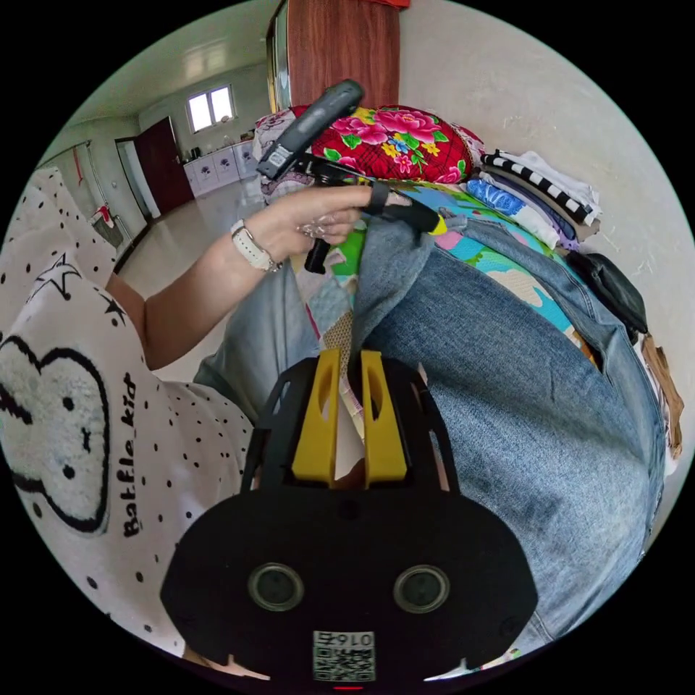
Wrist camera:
**Question:** Between the spot at pixel column 310, row 372 and the spot at pixel column 489, row 198, which is at greater depth?
A) the spot at pixel column 489, row 198
B) the spot at pixel column 310, row 372
**Answer:** A)

**Question:** Who's closer to the camera, the spot at pixel column 298, row 440 or the spot at pixel column 283, row 338?
A) the spot at pixel column 298, row 440
B) the spot at pixel column 283, row 338
**Answer:** A)

**Question:** How far into the scene is the spot at pixel column 232, row 402, counting from the camera?
A) 33.6 cm
B) 62.0 cm
**Answer:** A)

**Question:** From where this photo was taken, how far away is the spot at pixel column 251, row 355?
A) 23.8 cm
B) 56.2 cm
C) 36.6 cm
**Answer:** C)

**Question:** Find the distance between the spot at pixel column 240, row 360 and the camera.
A) 12.3 cm
B) 21.1 cm
C) 36.2 cm
D) 7.2 cm
**Answer:** C)

